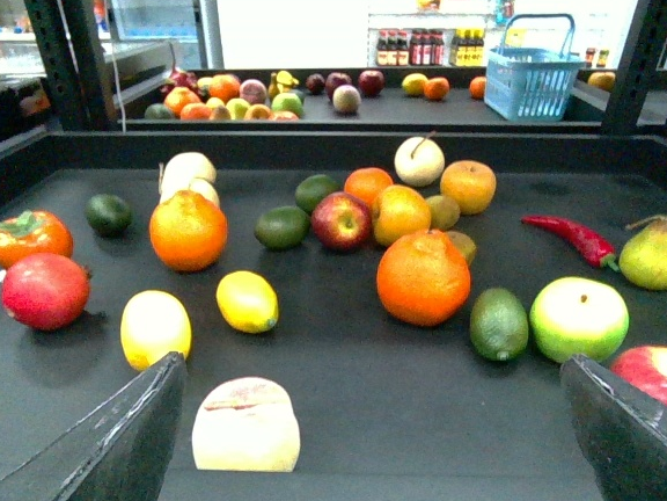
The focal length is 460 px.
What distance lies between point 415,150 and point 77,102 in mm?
1003

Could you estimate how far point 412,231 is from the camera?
2.107 feet

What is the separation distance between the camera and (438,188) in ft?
2.821

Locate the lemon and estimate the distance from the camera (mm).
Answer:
[248, 299], 489 mm

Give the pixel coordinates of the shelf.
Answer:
[309,150]

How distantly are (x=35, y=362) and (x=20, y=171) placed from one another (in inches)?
21.53

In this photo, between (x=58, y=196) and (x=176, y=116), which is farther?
(x=176, y=116)

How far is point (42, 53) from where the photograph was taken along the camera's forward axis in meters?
1.225

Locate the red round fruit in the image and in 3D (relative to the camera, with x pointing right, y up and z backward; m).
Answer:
(43,290), at (-0.303, -0.042, -0.475)

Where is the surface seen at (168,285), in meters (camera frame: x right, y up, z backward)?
(-0.212, -0.046, -0.589)

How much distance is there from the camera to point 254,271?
0.623m

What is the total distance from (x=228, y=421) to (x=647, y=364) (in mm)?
342

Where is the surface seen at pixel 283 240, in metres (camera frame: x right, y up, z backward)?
(-0.071, 0.014, -0.655)

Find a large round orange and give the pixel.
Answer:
[188,231]

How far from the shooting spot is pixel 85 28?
49.18 inches

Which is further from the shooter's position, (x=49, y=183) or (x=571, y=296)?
(x=49, y=183)

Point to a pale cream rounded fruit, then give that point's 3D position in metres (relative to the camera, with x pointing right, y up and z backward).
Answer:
(246, 423), at (-0.063, -0.126, -0.329)

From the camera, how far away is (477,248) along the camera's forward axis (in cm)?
68.6

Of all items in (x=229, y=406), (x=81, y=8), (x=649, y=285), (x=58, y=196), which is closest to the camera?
(x=229, y=406)

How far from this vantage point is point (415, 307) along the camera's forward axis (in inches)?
19.34

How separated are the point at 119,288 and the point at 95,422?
0.560 metres

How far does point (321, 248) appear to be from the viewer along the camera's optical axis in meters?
0.675

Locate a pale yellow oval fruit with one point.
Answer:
(155, 328)
